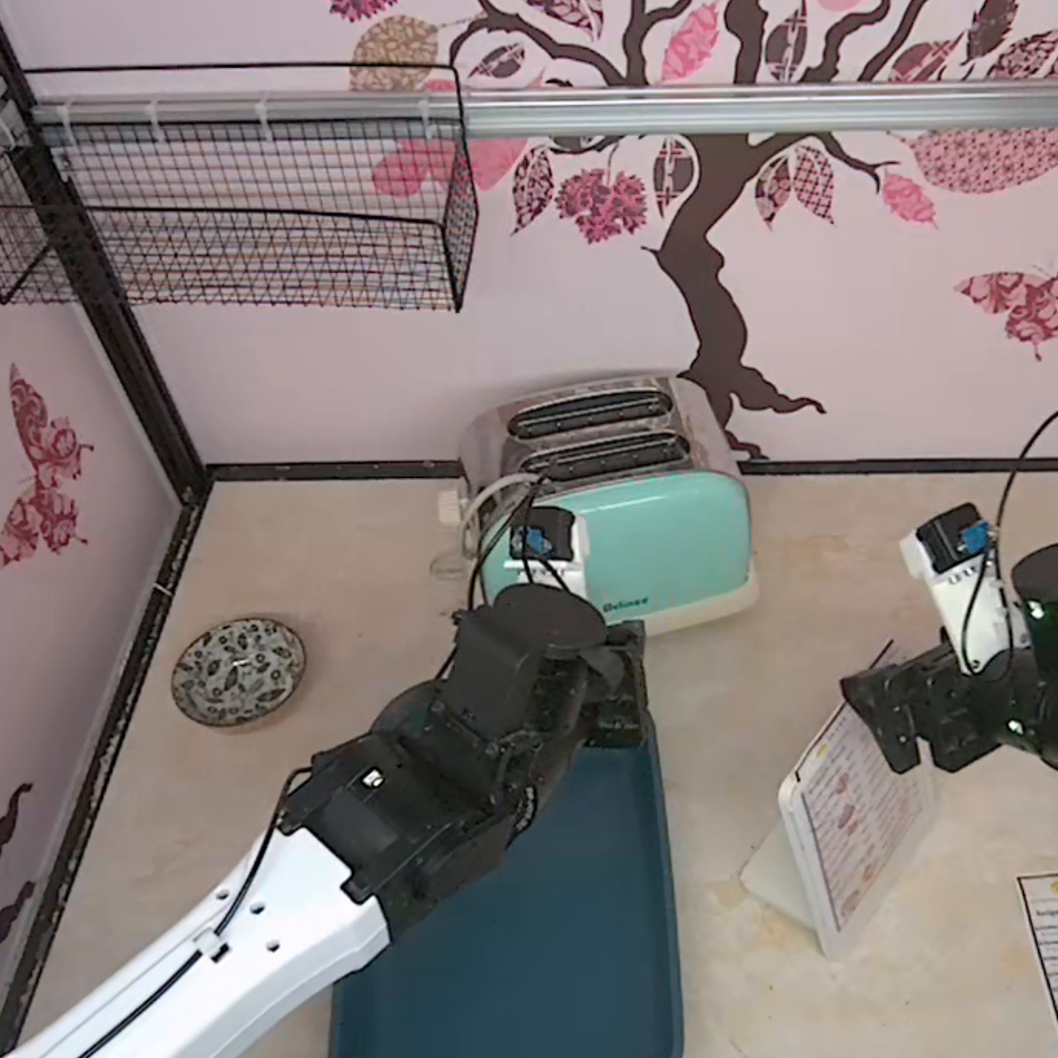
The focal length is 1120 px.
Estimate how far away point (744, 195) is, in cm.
104.1
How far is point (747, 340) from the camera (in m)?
1.176
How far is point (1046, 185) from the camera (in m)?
1.031
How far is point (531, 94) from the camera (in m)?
0.950
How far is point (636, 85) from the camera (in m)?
0.949
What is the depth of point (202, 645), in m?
1.022
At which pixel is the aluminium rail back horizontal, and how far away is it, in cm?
(415, 114), 92.4 cm
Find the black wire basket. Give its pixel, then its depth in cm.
(175, 178), 95.6 cm
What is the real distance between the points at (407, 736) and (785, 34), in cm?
68.0
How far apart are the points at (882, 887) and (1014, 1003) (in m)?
0.132
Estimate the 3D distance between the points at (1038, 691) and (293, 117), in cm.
74.5
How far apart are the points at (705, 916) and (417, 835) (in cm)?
47.5
